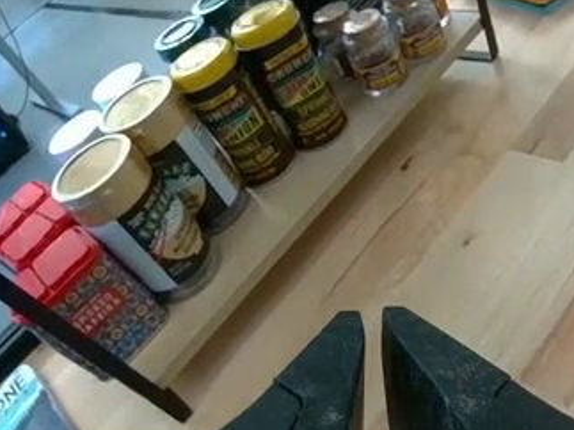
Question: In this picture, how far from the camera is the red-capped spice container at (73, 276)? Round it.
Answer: 35 cm

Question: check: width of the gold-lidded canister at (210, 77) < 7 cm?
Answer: Yes

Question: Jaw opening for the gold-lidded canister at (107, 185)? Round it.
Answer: 5 cm

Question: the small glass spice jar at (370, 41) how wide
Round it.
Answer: 4 cm

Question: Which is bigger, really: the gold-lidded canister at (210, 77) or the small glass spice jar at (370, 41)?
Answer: The gold-lidded canister

